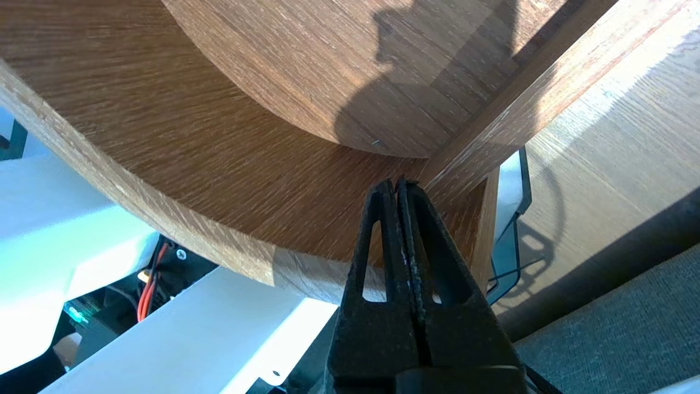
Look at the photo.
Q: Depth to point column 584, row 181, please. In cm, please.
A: 59.7
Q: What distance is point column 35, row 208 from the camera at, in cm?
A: 16.0
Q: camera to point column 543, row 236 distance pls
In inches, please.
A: 25.9
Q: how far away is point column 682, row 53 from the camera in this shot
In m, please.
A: 0.489
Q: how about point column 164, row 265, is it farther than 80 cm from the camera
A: no
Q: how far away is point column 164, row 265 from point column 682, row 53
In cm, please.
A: 69.5
